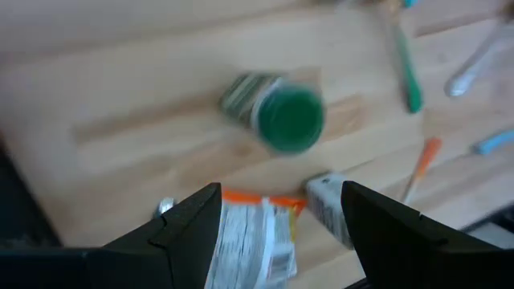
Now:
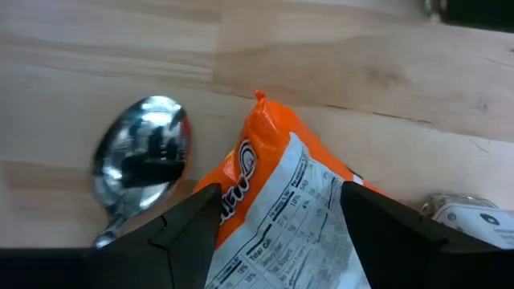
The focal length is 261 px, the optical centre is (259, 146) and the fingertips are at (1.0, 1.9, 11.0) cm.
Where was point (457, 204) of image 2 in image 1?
[312, 180]
